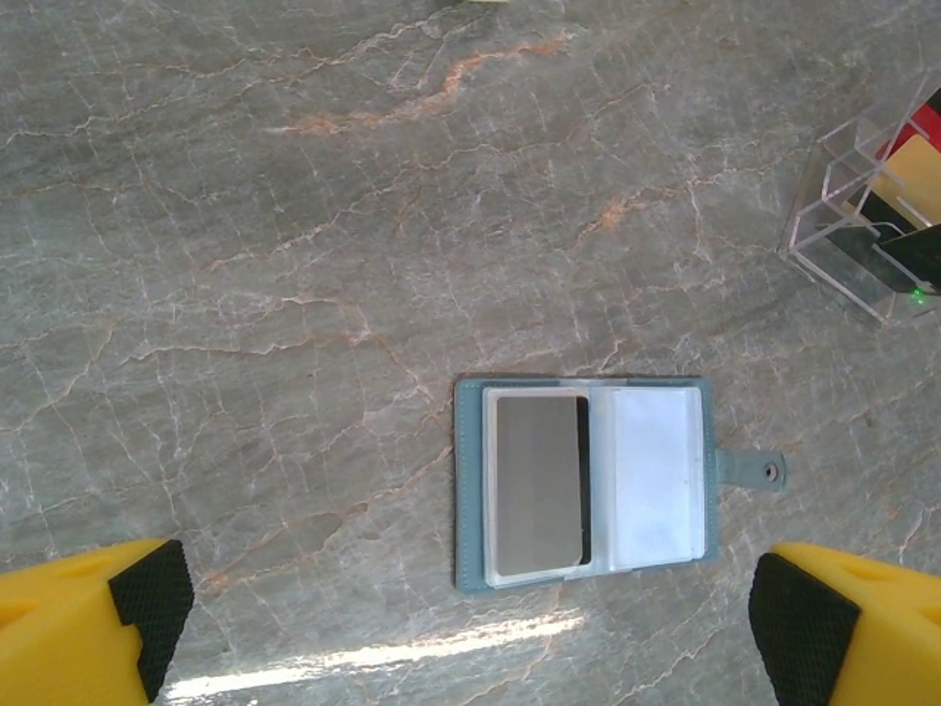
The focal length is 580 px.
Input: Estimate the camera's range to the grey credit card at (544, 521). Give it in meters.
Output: 0.288
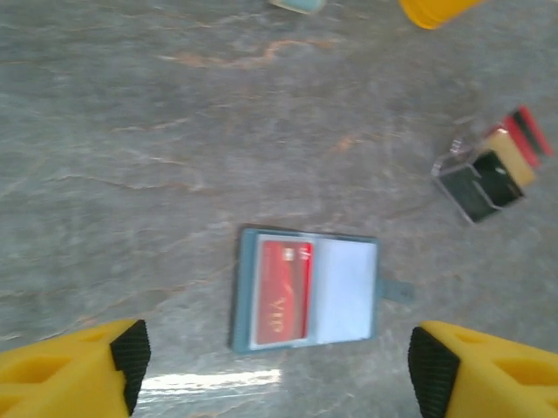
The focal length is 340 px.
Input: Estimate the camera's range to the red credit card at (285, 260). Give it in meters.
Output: 0.298
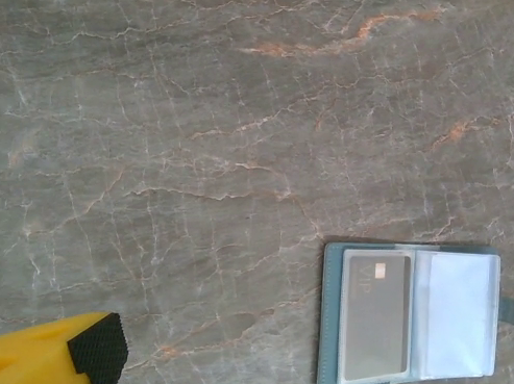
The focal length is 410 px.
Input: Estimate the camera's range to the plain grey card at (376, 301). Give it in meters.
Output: 0.295
